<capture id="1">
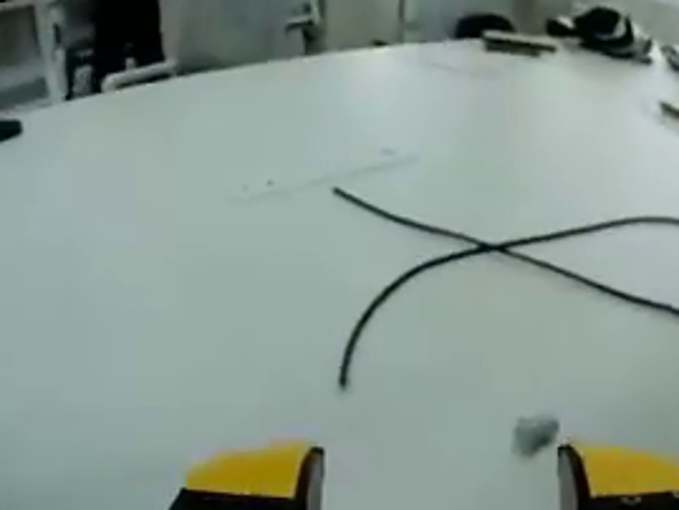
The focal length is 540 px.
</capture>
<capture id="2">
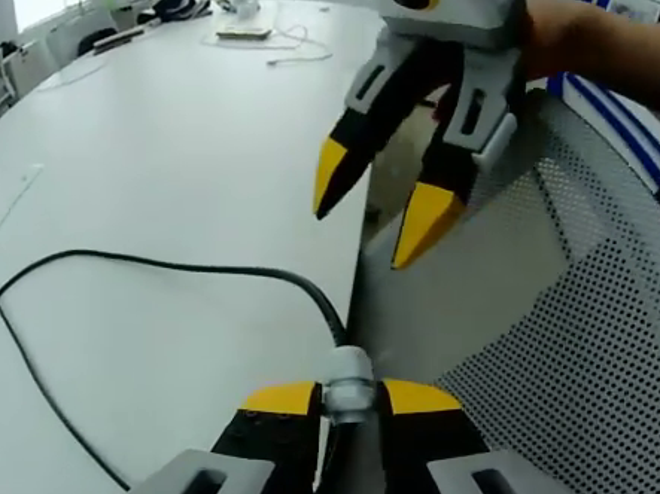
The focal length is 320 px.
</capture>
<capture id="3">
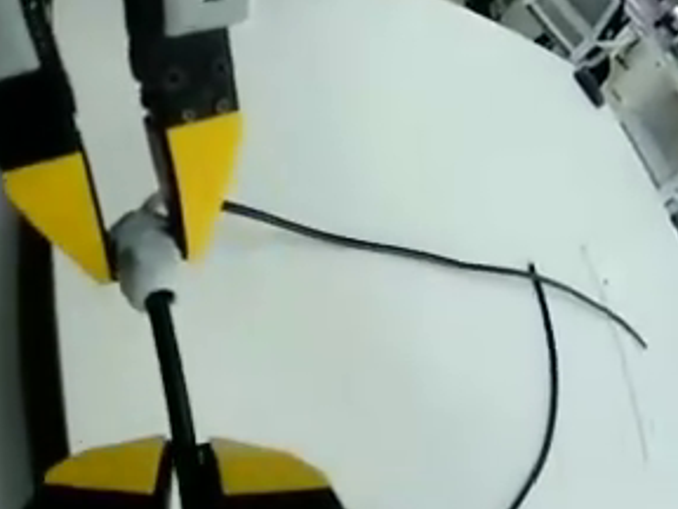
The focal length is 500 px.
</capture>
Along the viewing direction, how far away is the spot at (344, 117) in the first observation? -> 924 millimeters
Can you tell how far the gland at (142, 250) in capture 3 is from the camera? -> 126 millimeters
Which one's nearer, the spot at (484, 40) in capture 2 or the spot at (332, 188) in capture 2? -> The spot at (484, 40) in capture 2
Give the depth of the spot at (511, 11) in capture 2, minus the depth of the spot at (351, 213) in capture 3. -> -260 millimeters
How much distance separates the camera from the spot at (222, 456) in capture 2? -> 55 millimeters
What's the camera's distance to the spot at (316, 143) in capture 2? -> 445 millimeters
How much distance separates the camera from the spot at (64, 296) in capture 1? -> 522 millimeters
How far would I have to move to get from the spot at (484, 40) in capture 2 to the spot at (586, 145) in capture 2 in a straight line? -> 91 millimeters
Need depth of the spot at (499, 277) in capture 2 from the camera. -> 182 millimeters
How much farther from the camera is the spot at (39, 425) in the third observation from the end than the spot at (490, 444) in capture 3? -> 55 millimeters
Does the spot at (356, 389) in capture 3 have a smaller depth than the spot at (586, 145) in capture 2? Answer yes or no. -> No
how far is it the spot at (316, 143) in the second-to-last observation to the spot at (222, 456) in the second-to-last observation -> 437 millimeters
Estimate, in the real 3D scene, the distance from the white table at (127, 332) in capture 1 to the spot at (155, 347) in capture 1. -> 39 millimeters
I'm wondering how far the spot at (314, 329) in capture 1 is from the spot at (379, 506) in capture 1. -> 189 millimeters
